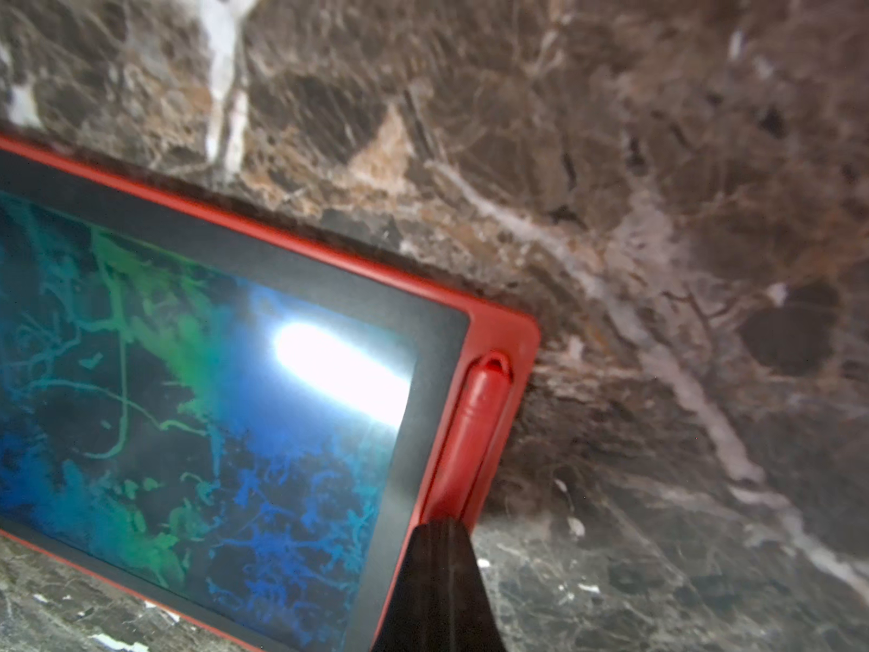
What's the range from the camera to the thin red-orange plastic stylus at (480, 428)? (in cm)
8.4 centimeters
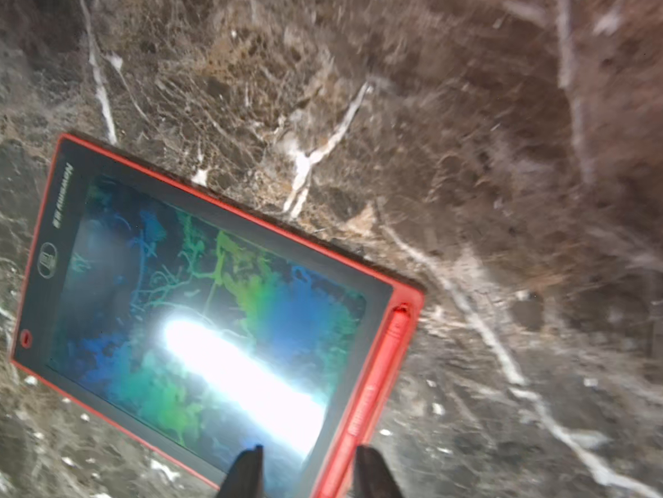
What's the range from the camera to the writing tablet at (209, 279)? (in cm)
20.7 centimeters
